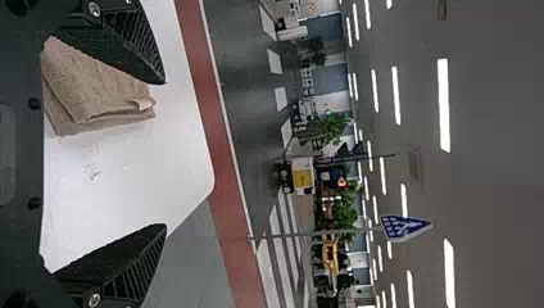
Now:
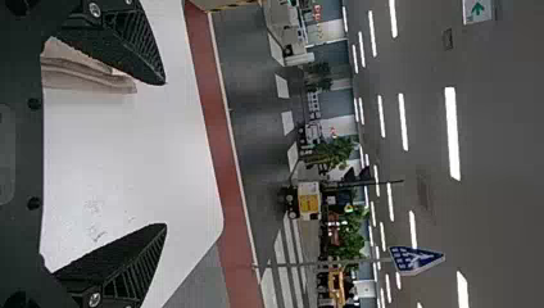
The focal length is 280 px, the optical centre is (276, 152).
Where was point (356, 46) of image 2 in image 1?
[350, 19]
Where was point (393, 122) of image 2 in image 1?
[386, 96]
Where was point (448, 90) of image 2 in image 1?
[441, 62]
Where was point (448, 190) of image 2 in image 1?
[438, 162]
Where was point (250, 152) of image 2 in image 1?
[244, 128]
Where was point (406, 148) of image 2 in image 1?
[398, 122]
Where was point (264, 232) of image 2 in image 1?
[259, 206]
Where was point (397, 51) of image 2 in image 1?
[391, 23]
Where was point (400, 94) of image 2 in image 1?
[394, 67]
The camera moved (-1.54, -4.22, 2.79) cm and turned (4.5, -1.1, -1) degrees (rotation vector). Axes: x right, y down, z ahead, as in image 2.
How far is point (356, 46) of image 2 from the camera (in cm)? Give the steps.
In image 1: (350, 19)
Lens distortion: small
With the camera's turn undone = (350, 19) rotated by (-4.5, 1.1, 1) degrees = (355, 46)
Disparity in x = 355 − 356 = -1 px, too small to triangulate
Estimated depth ≈ 1051.9 cm
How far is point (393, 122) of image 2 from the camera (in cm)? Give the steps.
In image 1: (386, 96)
Lens distortion: small
With the camera's turn undone = (386, 96) rotated by (-4.5, 1.1, 1) degrees = (392, 120)
Disparity in y = 120 − 122 = -2 px, too small to triangulate
Estimated depth ≈ 722.1 cm
